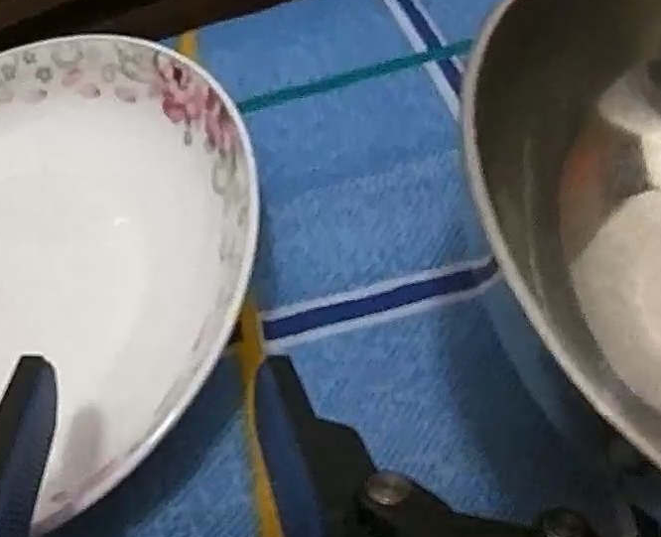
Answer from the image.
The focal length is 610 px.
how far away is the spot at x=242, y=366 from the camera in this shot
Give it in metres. The spot at x=242, y=366 sits about 0.145 metres away.
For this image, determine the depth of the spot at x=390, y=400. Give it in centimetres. 13.8 centimetres from the camera.
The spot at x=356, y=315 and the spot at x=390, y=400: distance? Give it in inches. It comes to 0.9 inches.
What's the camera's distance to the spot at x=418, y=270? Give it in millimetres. Around 154 millimetres.
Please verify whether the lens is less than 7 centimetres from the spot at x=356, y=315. Nope
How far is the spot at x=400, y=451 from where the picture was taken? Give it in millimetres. 131 millimetres or so.
